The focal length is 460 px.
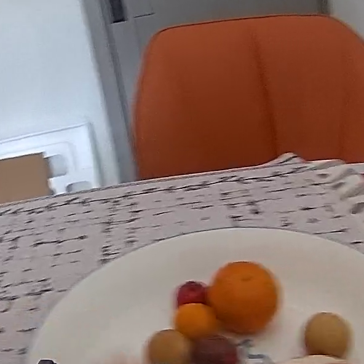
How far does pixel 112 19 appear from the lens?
1528 mm

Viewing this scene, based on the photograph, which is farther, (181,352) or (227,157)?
(227,157)

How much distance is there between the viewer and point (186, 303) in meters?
0.256

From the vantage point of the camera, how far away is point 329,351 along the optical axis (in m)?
0.210

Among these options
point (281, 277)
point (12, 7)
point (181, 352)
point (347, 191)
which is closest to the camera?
point (181, 352)

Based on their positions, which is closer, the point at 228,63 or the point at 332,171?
the point at 332,171

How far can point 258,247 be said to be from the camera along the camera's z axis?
282 mm

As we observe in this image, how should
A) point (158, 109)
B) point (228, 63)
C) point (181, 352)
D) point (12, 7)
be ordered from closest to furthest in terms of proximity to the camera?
1. point (181, 352)
2. point (158, 109)
3. point (228, 63)
4. point (12, 7)

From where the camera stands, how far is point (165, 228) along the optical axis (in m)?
0.379

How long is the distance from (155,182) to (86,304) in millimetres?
260

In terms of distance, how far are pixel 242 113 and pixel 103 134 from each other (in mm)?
1019

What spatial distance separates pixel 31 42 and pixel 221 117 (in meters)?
1.088

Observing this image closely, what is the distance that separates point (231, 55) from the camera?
730 millimetres

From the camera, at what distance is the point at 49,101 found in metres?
1.614

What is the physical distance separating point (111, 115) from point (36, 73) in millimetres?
313

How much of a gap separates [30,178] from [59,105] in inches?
11.53

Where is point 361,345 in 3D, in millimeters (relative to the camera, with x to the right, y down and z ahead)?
(97, 80, 215)

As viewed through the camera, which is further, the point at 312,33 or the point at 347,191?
the point at 312,33

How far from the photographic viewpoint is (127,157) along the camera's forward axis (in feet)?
5.554

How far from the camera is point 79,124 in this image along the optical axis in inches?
65.12

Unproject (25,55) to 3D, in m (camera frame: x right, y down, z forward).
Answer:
(-0.544, -0.475, 1.549)

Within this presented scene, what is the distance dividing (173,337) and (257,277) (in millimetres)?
56

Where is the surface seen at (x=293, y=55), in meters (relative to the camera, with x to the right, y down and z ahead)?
(0.190, -0.215, 0.739)
